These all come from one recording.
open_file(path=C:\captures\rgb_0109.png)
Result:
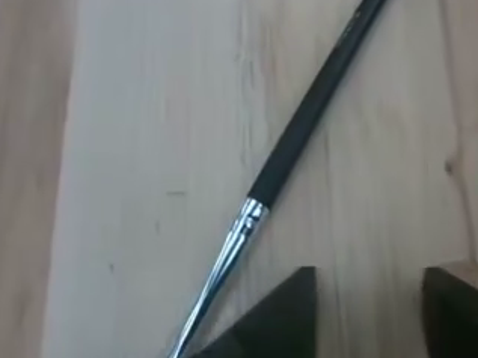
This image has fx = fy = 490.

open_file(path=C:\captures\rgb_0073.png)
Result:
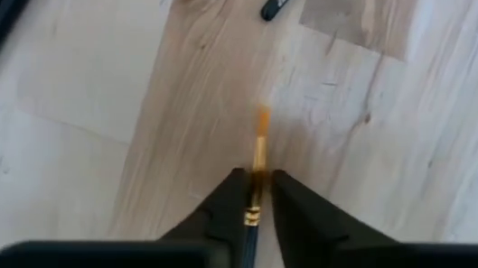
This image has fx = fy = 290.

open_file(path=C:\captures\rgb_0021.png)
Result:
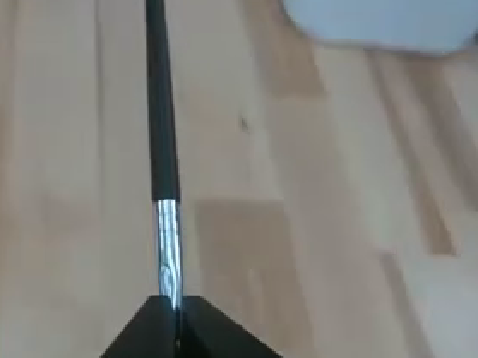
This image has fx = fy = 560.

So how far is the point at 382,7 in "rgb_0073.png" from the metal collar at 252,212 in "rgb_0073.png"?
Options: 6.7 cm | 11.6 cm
6.7 cm
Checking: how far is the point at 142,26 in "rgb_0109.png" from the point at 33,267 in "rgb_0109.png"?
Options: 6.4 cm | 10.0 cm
6.4 cm
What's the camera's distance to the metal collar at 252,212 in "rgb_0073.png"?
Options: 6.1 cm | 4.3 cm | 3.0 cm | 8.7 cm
8.7 cm
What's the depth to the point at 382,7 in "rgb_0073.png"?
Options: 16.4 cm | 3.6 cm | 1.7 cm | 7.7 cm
7.7 cm
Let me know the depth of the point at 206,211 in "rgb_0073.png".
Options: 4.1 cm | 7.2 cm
7.2 cm
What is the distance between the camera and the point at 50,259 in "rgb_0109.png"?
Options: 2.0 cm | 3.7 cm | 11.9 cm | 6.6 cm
11.9 cm
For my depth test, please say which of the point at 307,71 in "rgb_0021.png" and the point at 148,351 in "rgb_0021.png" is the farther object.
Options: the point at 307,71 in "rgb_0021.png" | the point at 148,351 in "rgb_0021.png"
the point at 307,71 in "rgb_0021.png"
